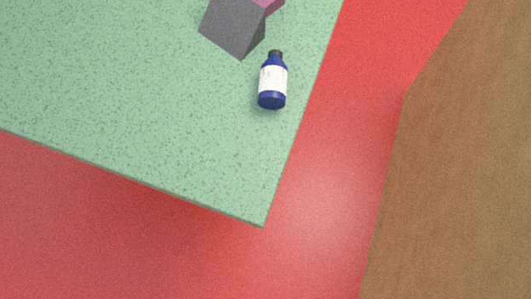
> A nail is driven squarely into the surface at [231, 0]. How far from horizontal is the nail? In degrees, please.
42 deg
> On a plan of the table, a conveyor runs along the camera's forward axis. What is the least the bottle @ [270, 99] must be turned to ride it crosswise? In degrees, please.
85 deg
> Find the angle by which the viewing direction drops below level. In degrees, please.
69 deg
